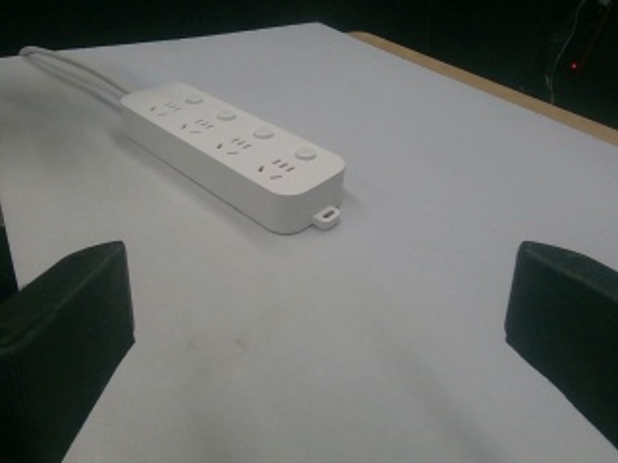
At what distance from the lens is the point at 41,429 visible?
5.8cm

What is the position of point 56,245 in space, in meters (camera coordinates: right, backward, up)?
(-0.151, -0.239, -0.009)

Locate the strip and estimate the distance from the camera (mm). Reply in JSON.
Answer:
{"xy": [234, 145], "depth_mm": 296}

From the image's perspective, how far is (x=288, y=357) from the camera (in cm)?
20.1

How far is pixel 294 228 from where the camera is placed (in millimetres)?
270

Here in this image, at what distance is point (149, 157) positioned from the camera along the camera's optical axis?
1.070 ft

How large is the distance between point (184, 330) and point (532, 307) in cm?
16.3

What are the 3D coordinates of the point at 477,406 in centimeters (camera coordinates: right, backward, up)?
(7.5, -19.4, -7.8)

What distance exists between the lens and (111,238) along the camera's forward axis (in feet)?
0.821

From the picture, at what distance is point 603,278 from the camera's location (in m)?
0.076

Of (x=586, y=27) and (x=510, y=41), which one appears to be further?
(x=510, y=41)

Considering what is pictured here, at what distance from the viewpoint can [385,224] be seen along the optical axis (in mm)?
292

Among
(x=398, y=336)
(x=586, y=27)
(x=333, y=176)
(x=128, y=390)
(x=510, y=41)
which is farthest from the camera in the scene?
(x=510, y=41)

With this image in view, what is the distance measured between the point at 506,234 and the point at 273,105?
0.252m

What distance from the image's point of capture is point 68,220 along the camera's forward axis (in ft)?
0.843

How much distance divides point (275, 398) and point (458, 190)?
0.753 ft

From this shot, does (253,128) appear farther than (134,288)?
Yes

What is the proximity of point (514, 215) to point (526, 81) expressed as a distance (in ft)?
6.240
